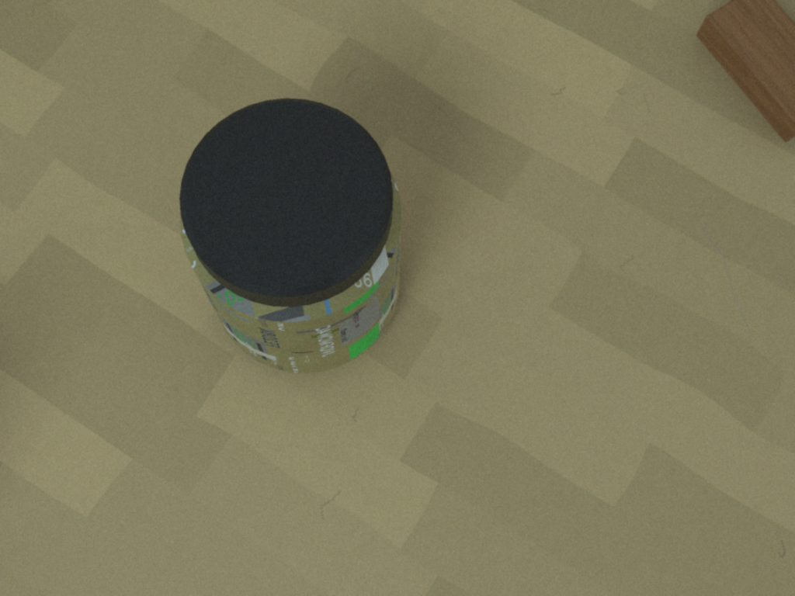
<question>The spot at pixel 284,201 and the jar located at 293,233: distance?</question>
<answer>around 1.1 centimeters</answer>
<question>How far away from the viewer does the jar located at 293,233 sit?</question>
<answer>around 35.2 centimeters</answer>
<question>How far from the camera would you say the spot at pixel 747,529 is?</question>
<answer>around 42.5 centimeters</answer>
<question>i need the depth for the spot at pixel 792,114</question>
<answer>around 45.5 centimeters</answer>
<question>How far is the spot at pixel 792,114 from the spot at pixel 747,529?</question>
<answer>around 16.4 centimeters</answer>
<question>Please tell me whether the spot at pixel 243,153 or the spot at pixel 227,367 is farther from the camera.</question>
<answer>the spot at pixel 227,367</answer>
